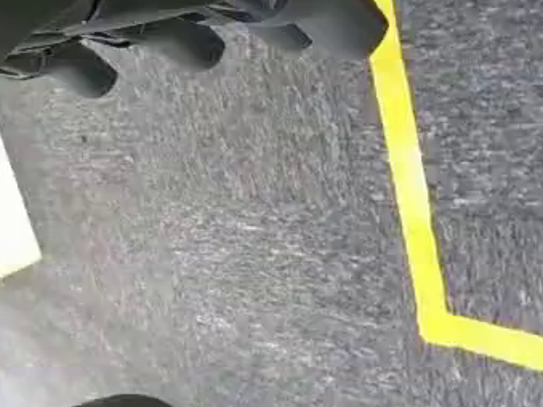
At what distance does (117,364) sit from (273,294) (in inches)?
23.25

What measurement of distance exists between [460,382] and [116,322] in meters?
0.730

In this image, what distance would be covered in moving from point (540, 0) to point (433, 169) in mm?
189

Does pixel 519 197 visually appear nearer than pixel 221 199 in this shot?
Yes

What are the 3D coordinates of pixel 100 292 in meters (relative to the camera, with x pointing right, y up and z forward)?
(-0.338, -0.175, 1.314)

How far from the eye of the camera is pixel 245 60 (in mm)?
812

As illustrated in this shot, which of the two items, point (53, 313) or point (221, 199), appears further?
point (53, 313)

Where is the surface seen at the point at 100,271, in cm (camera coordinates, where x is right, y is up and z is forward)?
(-32.7, -13.0, 127.3)

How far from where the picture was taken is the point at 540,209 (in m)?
0.649

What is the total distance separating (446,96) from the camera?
2.181 feet

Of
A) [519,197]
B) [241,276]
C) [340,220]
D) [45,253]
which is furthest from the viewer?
[45,253]

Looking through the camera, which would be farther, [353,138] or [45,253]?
[45,253]

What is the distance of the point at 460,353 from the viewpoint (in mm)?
783

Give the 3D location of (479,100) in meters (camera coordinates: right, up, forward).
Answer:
(0.183, 0.092, 0.643)

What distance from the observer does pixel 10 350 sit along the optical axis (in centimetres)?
183.8

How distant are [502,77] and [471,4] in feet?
0.224

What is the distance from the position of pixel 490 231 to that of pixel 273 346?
0.423 meters

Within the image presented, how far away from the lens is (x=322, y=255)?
0.861m

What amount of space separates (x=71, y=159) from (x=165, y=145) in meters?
0.269

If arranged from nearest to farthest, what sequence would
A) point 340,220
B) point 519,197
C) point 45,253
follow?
point 519,197, point 340,220, point 45,253

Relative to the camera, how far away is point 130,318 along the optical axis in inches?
50.12

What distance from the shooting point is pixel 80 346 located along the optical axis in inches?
58.99

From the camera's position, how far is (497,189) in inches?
26.38
